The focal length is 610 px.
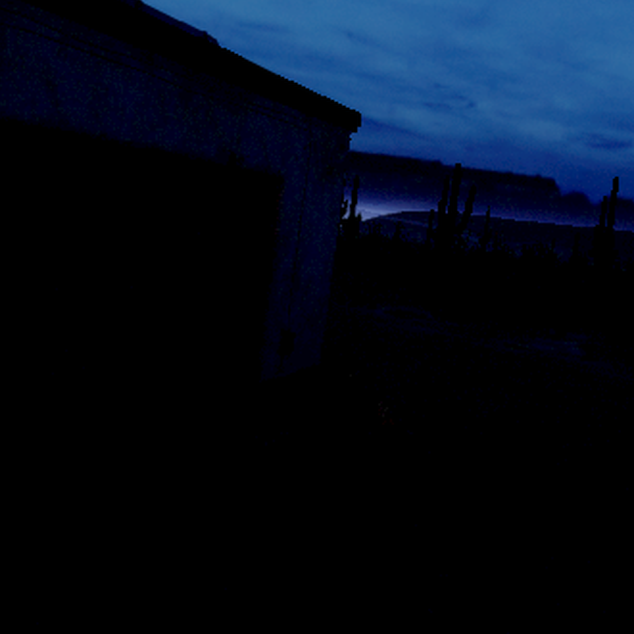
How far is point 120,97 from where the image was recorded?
4904 mm

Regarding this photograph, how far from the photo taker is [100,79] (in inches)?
186

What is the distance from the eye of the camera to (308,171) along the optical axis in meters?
7.33

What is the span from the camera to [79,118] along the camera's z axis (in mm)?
4659

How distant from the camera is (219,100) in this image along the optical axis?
19.1 feet

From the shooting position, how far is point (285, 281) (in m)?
7.44

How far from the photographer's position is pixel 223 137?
236 inches

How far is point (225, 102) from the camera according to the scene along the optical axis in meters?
5.91

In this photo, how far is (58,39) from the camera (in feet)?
14.3
